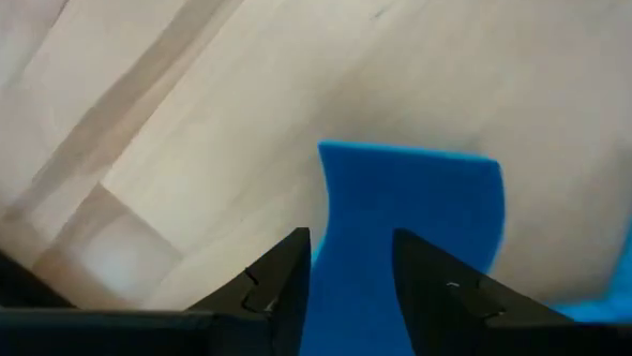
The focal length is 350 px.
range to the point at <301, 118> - 5 inches
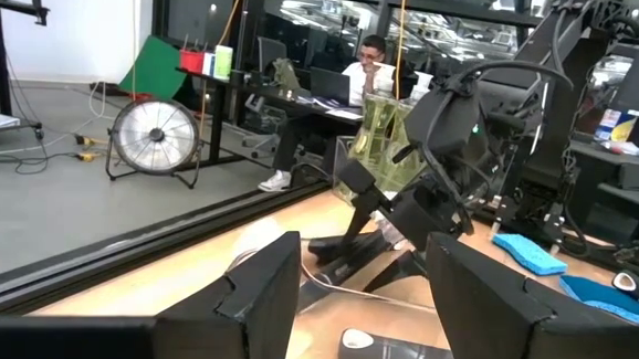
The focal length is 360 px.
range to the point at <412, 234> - 14 inches
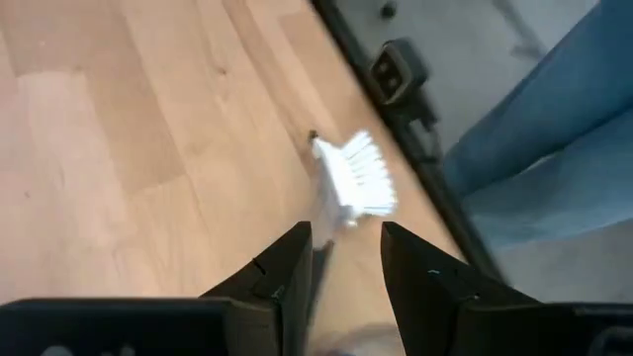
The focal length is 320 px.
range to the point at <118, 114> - 11 inches
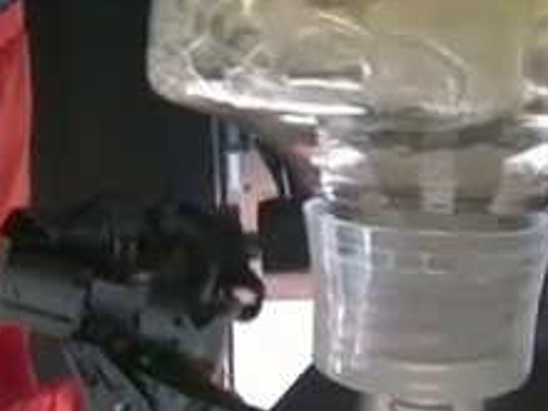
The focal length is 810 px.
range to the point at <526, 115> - 3 inches
